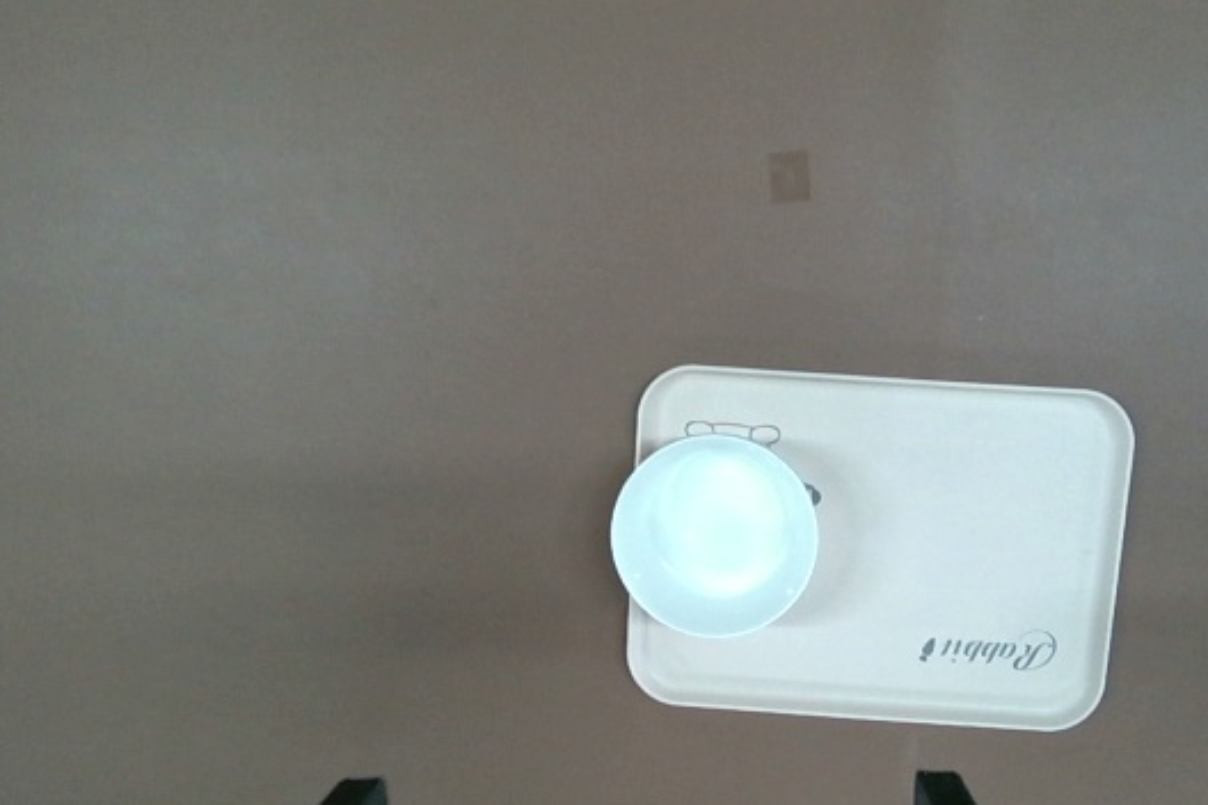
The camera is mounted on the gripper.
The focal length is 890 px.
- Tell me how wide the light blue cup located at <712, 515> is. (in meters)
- about 0.121 m
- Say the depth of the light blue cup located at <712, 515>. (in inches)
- about 21.5 in
